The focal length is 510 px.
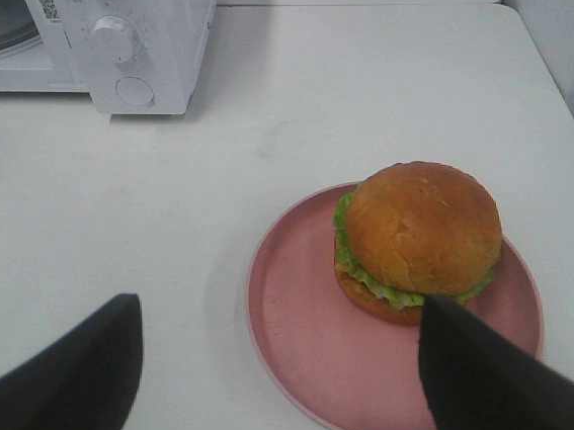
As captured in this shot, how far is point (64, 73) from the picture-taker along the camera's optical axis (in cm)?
48.9

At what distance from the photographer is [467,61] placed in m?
0.600

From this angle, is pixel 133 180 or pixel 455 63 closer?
pixel 133 180

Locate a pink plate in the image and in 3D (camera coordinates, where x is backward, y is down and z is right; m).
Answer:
(303, 328), at (-0.379, 0.084, 0.012)

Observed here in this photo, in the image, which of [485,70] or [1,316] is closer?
[1,316]

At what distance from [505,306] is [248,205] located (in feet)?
0.742

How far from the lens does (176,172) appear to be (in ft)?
1.613

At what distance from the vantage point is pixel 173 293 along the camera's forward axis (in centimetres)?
40.7

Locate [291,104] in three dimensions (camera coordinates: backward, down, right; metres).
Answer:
(-0.555, -0.122, 0.004)

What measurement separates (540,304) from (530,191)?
0.146m

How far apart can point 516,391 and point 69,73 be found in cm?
50.3

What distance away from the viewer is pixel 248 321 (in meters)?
0.359

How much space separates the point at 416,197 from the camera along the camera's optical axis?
12.36 inches

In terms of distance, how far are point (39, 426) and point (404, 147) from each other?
1.559 ft

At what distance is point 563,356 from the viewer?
1.209ft

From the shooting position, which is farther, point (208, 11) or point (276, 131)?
point (208, 11)

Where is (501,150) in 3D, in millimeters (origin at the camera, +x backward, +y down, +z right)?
(-504, -65, 213)

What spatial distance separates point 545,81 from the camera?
57.3cm

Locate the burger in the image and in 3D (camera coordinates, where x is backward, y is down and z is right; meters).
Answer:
[419,237], at (-0.307, 0.013, 0.080)
